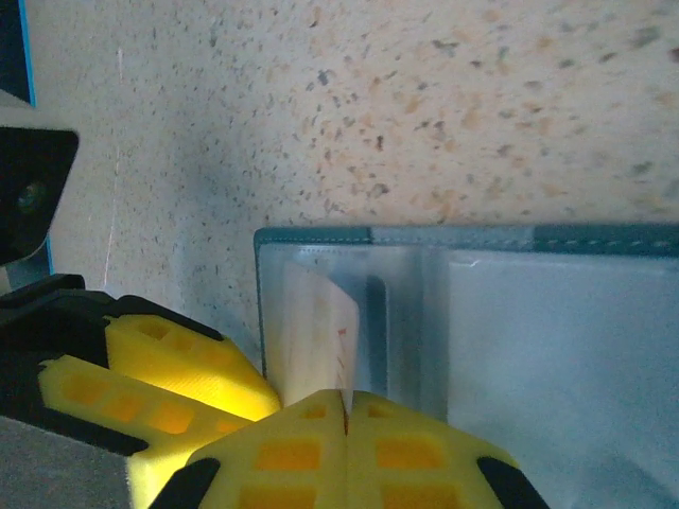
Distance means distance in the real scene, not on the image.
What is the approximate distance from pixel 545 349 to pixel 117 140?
28.0 cm

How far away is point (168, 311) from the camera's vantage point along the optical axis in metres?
0.15

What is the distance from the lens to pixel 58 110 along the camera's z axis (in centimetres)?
39.5

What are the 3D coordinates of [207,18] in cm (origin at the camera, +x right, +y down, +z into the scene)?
(-5.3, -9.5, 16.3)

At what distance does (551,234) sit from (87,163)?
0.36 metres

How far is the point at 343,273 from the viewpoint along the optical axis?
11.8 centimetres

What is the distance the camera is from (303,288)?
130 mm

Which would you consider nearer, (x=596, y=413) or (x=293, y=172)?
(x=596, y=413)

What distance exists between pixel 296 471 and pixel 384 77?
8.8cm

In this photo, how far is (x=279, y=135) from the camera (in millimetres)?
136

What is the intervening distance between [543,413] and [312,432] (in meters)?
0.04

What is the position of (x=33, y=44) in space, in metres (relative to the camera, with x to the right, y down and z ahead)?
(-0.342, -0.239, 0.457)

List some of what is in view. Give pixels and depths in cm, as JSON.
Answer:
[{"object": "card", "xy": [307, 329], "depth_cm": 12.9}]

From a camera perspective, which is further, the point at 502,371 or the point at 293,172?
the point at 293,172

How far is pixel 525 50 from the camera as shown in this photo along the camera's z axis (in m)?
0.08

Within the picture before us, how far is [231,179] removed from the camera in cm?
16.2

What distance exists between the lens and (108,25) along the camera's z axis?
25.5 centimetres

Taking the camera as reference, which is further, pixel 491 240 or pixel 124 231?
pixel 124 231
